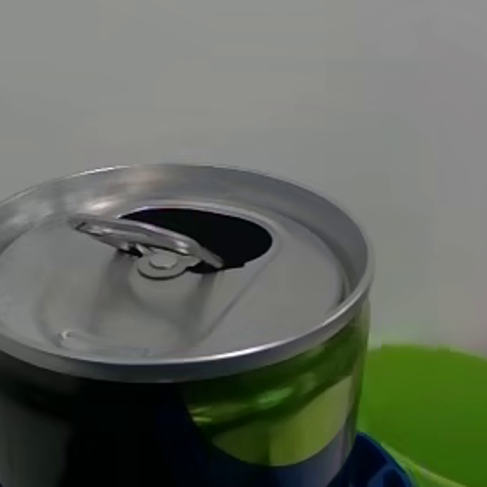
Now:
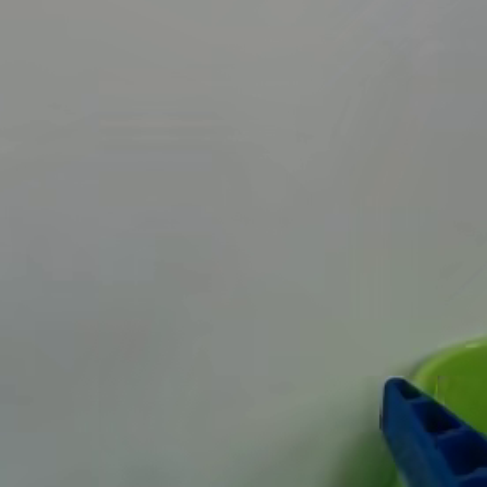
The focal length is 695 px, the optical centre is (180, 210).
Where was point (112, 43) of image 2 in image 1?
[141, 94]
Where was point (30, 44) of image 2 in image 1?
[92, 91]
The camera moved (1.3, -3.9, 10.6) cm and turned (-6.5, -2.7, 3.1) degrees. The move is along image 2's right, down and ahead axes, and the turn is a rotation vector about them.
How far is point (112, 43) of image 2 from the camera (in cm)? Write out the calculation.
Same point in image 1: (141, 94)
Lens distortion: small
Corrected for the turn = (141, 94) rotated by (6.5, 2.7, -3.1) degrees = (165, 13)
Disparity in x = 165 - 112 = 53 px
Pixels from centre = 165 - 180 = -15 px
Depth = (focal length * move right - pixels from centre * move ahead) / disparity = (695 * 1.3 - (-15) * 10.6) / 53 = (903.5 - (-159)) / 53 = 1062.5 / 53 = 20.0 cm
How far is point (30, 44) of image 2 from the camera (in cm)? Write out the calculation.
Same point in image 1: (92, 91)
Lens distortion: small
Corrected for the turn = (92, 91) rotated by (6.5, 2.7, -3.1) degrees = (115, 13)
Disparity in x = 115 - 30 = 85 px
Pixels from centre = 115 - 180 = -65 px
Depth = (focal length * move right - pixels from centre * move ahead) / disparity = (695 * 1.3 - (-65) * 10.6) / 85 = (903.5 - (-689)) / 85 = 1592.5 / 85 = 18.7 cm
